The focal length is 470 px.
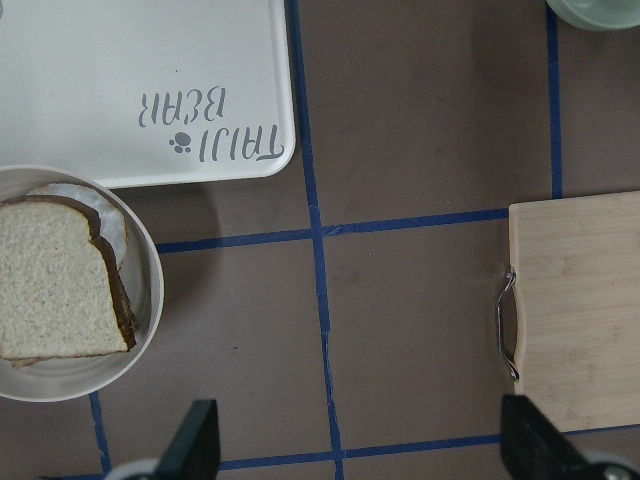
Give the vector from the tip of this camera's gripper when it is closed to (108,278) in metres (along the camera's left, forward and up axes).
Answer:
(0.181, 0.209, 0.027)

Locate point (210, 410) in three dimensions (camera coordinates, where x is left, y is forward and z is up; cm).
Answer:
(3.3, 13.8, -5.1)

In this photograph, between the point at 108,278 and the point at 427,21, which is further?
the point at 427,21

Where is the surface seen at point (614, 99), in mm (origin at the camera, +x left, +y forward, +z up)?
(-277, 438, 133)

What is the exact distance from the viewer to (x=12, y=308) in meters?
0.37

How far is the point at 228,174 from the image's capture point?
0.44 metres

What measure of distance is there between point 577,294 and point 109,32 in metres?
0.50

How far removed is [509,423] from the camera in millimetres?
139

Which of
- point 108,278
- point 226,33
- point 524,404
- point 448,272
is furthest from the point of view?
point 448,272

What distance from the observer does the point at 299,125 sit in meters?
0.44

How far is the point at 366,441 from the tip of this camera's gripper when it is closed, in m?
0.36

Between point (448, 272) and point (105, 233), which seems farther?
point (448, 272)

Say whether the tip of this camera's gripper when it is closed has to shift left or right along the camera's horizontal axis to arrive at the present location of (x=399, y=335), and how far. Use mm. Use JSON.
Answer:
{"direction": "right", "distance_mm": 66}

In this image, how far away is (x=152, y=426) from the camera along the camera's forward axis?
480 millimetres

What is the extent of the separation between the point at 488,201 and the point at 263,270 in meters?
0.23

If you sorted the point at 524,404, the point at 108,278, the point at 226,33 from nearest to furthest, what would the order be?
the point at 524,404 < the point at 108,278 < the point at 226,33

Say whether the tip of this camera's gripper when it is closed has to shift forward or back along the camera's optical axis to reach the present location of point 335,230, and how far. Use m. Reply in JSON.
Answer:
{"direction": "forward", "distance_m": 0.294}

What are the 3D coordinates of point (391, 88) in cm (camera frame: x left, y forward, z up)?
(-6.5, 43.4, 14.2)

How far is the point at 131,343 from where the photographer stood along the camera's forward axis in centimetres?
39.1

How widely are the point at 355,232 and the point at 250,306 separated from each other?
12.8cm

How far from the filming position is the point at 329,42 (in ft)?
1.40

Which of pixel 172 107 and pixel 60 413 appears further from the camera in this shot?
pixel 60 413

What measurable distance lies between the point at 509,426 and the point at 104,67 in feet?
1.44

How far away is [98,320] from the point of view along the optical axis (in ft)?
1.23

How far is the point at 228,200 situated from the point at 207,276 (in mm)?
78

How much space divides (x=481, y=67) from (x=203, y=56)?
25.7 cm

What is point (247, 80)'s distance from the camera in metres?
0.43
